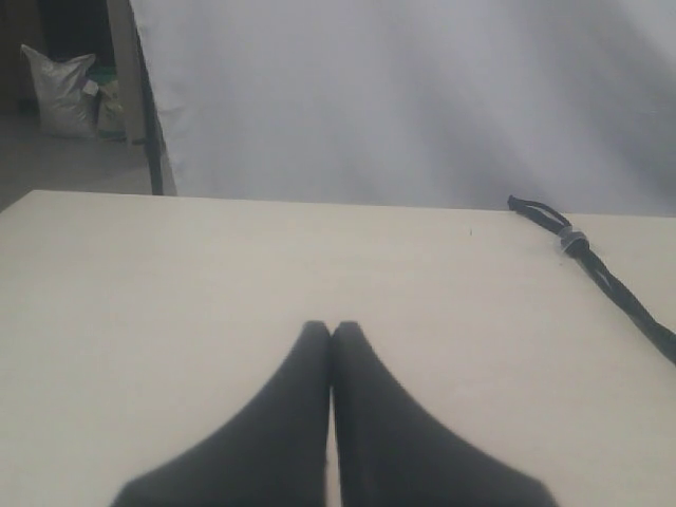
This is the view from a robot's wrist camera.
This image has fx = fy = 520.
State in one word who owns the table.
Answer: Unknown
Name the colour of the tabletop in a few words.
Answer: Pale cream
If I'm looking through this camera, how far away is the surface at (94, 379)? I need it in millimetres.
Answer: Approx. 378 millimetres
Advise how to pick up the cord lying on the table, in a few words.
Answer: Pinch it gently across its width
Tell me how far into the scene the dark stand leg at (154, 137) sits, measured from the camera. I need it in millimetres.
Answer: Approx. 973 millimetres
